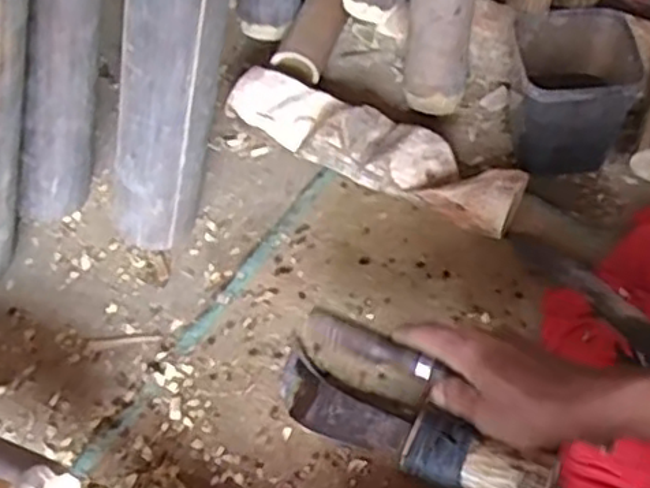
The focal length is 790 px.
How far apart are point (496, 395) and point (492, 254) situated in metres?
0.233

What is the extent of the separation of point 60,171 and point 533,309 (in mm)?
436

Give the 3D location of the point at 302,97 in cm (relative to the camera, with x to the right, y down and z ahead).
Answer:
(-2.2, -14.5, 78.8)

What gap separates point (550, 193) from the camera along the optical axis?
0.750 m

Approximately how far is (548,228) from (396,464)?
26.4cm

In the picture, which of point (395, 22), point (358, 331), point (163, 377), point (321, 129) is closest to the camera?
point (358, 331)

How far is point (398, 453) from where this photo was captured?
1.996 ft

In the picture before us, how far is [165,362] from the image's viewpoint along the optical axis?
679 mm

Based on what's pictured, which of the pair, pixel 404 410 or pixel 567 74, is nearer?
pixel 404 410

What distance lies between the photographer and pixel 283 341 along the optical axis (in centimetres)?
68.3

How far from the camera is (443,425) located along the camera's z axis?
0.585 meters

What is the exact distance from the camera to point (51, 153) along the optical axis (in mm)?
703

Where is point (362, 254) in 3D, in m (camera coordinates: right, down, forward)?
(0.035, 0.010, 0.726)

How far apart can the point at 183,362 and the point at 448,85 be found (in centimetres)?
37.1

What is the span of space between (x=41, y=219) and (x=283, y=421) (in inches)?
12.30

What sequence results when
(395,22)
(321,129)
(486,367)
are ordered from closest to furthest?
(486,367) < (321,129) < (395,22)

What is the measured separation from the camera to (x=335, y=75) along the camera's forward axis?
860mm

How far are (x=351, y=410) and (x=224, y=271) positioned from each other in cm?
18.8

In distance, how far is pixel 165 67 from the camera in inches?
23.75

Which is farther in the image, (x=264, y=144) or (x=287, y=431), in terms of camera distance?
(x=264, y=144)

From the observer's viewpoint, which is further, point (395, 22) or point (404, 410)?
point (395, 22)

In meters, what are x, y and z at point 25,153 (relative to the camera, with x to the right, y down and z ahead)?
(-0.256, -0.077, 0.701)

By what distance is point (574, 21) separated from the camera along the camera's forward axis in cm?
72.4
